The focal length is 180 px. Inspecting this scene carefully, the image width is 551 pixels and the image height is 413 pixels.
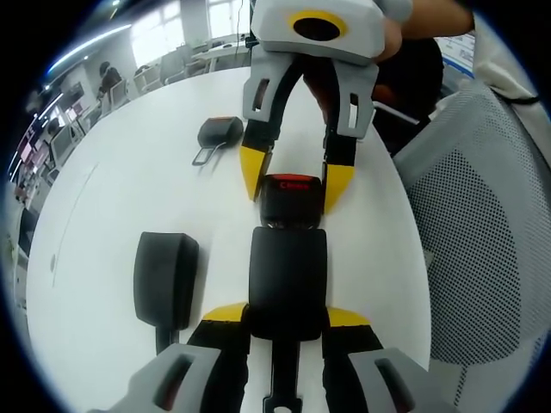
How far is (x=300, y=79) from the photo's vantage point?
1.142 feet

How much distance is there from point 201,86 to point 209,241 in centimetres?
46.1

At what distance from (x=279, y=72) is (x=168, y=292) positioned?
7.10 inches

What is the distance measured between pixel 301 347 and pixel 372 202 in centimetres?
14.9

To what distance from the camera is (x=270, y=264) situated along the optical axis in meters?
0.109

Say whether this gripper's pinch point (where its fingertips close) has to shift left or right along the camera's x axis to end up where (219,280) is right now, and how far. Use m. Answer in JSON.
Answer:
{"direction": "left", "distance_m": 0.055}

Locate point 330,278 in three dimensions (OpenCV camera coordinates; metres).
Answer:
(0.036, 0.046, 0.136)

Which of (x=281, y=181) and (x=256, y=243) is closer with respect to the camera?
(x=256, y=243)

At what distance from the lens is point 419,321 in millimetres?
112

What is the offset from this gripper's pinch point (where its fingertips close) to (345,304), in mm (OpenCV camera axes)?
(44, 7, 10)

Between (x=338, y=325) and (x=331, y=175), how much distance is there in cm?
10.4

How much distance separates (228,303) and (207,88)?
0.479 m

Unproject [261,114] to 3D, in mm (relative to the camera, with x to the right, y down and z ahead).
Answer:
(-18, -81, 123)

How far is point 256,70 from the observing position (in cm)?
10.7

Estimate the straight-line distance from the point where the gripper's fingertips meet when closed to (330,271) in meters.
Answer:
0.044

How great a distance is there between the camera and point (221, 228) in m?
0.157

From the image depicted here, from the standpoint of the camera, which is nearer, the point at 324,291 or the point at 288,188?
the point at 324,291

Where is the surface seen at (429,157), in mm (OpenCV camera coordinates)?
(178, -78, 162)

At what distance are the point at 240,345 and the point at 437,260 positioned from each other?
21.7 centimetres

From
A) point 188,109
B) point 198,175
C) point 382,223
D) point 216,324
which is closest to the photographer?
point 216,324

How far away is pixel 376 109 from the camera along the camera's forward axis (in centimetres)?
51.3

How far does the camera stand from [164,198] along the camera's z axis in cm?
17.3

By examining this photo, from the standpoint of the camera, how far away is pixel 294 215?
0.136m

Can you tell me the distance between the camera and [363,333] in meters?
0.069

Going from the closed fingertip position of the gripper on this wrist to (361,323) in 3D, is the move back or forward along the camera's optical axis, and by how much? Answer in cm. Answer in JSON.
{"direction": "back", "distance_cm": 3.7}

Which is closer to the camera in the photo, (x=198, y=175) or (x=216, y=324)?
(x=216, y=324)

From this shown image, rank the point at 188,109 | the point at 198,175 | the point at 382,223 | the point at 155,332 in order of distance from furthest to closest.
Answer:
the point at 188,109 → the point at 198,175 → the point at 382,223 → the point at 155,332
